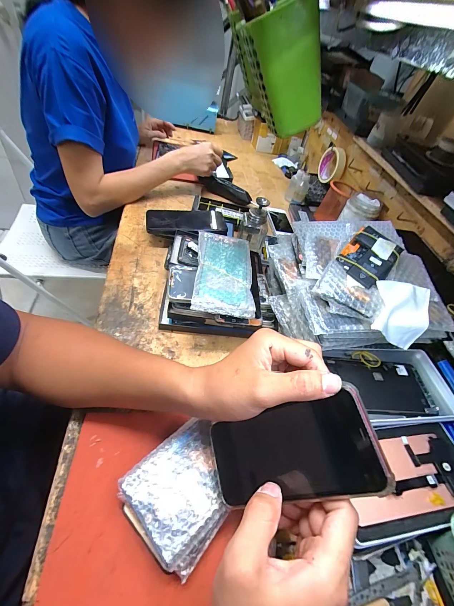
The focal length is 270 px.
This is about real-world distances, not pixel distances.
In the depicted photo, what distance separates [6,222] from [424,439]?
67.44 inches

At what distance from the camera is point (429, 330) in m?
0.339

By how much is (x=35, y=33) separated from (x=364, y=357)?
2.358 feet

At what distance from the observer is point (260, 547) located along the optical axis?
17.3cm

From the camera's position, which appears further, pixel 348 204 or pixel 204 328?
pixel 348 204

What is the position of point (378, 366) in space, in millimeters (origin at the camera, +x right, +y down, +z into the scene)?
(212, 88, 373)

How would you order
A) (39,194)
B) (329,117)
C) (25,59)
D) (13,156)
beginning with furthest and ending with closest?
(13,156) > (329,117) > (39,194) > (25,59)

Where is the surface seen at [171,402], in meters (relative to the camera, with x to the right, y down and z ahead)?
(-0.052, 0.094, 0.251)

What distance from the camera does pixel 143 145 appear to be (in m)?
0.802

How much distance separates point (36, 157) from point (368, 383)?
79.7 centimetres

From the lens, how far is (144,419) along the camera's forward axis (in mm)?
323

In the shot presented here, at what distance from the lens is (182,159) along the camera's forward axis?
0.614 m

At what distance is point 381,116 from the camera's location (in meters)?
0.543

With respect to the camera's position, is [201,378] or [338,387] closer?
[338,387]

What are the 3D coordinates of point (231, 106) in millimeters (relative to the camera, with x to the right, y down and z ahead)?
(23, -998, 1355)

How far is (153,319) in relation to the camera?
42.3 cm

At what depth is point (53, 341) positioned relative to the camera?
29.4 centimetres

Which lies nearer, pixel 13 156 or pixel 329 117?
pixel 329 117

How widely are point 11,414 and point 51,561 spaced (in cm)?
23.8

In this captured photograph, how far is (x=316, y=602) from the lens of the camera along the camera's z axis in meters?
0.161

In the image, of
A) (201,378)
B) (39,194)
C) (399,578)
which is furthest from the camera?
(39,194)

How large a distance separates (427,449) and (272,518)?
0.254 meters

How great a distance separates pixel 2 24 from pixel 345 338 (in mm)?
1495
